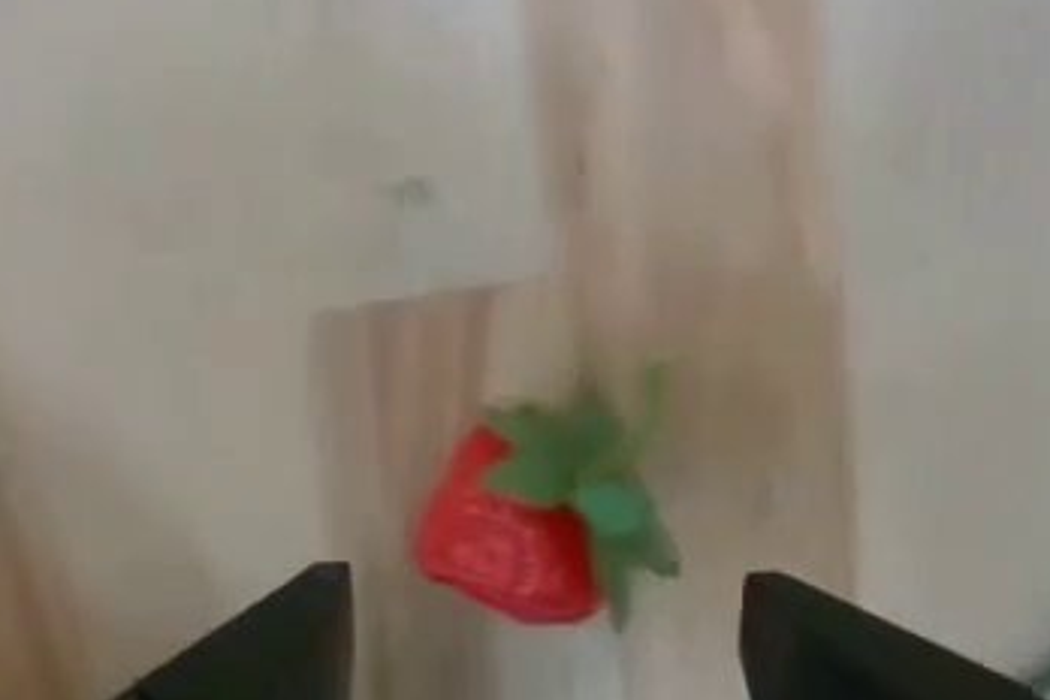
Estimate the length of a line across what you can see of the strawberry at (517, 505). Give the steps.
Physical span ≈ 3.3 cm
Endpoints: (425, 513), (648, 495)
Span in the image = √((648 - 425)² + (513 - 495)²) = 224 px
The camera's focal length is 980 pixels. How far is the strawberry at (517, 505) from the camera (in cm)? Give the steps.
Depth = focal length × physical span / span in the image = 980 × 3.3 / 224 = 14.4 cm
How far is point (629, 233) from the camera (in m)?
0.149
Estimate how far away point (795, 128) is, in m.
0.145
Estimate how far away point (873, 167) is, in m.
0.146
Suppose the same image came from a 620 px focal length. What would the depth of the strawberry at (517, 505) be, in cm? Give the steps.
Depth = focal length × physical span / span in the image = 620 × 3.3 / 224 = 9.1 cm
